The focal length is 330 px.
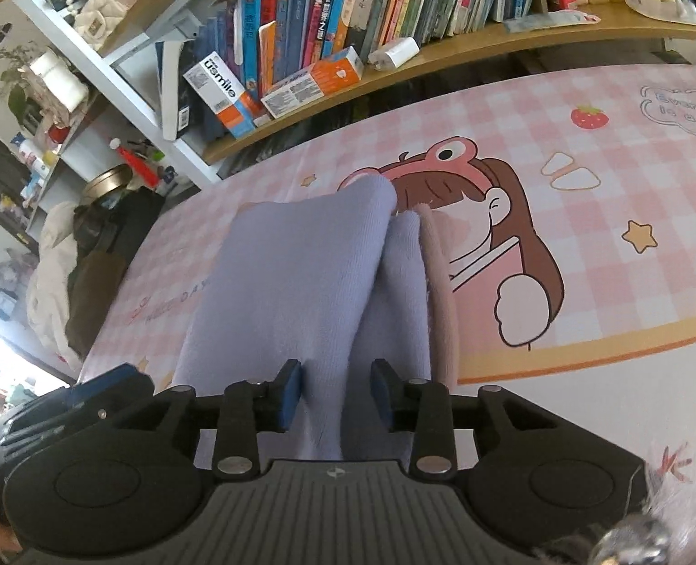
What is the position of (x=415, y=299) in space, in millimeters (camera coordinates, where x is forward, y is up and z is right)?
(175, -9, 35)

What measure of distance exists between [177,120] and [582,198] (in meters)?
0.523

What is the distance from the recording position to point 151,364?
0.337m

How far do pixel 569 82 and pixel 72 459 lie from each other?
1.429 feet

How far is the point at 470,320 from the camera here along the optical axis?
0.618 feet

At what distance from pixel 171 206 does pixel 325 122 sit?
1.250 ft

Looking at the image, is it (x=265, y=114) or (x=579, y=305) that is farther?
(x=265, y=114)

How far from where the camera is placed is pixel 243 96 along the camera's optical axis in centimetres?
45.9

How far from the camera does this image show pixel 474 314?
0.189m

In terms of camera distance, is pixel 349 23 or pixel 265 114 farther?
pixel 265 114

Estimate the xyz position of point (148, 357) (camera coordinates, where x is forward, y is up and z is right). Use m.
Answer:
(0.348, -0.090, -0.237)

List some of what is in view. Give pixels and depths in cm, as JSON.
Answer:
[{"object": "white charger", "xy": [397, 50], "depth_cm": 34.2}]

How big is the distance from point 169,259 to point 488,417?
1.655 feet

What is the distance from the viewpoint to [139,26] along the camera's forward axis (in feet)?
1.154

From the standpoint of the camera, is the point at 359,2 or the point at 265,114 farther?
the point at 265,114

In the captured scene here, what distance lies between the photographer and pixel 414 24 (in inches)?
13.62

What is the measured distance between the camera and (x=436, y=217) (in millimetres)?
247

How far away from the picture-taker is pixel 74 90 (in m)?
0.380
